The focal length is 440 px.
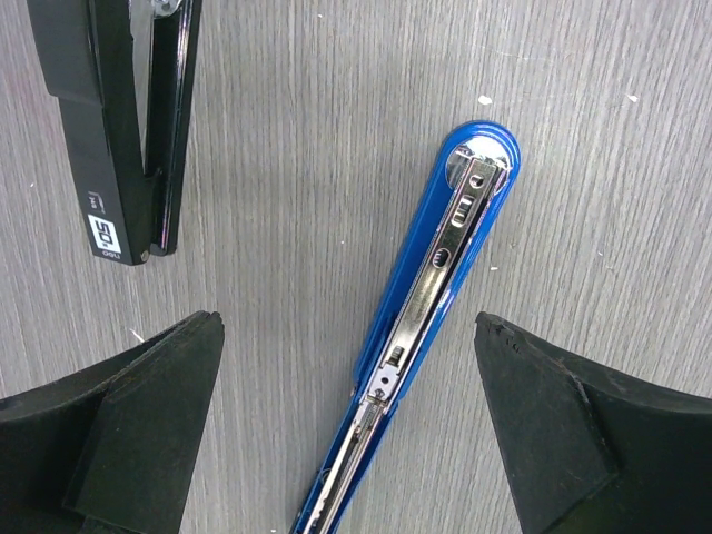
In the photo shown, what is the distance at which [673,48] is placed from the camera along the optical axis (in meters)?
0.179

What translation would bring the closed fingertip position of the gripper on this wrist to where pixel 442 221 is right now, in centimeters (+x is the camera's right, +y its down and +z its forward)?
(4.0, -3.9, 4.1)

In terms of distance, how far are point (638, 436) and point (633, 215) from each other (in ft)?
0.553

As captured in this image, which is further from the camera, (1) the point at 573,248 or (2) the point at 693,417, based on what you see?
(1) the point at 573,248

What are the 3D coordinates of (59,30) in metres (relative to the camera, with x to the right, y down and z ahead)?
(-0.108, -0.086, 0.156)

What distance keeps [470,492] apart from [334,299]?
148 mm

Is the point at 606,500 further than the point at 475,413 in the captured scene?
No

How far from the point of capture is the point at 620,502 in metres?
0.072

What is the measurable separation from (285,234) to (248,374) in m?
0.093

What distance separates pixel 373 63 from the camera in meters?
0.200

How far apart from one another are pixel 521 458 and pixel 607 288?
138 mm

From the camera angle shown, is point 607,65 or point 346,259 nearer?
point 607,65

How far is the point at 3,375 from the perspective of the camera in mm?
302

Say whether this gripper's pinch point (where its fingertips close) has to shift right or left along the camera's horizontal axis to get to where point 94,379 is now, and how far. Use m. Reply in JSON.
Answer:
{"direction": "left", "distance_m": 0.050}

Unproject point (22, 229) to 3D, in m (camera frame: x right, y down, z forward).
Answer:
(-0.202, -0.024, 0.261)

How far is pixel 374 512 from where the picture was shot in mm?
284

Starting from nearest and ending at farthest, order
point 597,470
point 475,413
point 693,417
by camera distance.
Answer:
point 693,417
point 597,470
point 475,413

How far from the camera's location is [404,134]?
0.681ft

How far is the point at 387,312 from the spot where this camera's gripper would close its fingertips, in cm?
8.1

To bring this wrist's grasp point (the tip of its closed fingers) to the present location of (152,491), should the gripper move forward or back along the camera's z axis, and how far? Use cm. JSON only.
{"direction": "back", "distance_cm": 5.2}

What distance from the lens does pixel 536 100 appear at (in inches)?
7.62

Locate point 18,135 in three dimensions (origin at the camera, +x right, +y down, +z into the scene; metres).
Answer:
(-0.190, -0.075, 0.242)

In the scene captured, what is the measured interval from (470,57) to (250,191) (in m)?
0.124

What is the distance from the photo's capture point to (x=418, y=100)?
20.2 centimetres

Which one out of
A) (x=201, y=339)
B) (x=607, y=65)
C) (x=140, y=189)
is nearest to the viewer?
(x=201, y=339)

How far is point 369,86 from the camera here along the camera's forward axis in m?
0.203

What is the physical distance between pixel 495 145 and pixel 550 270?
6.9cm
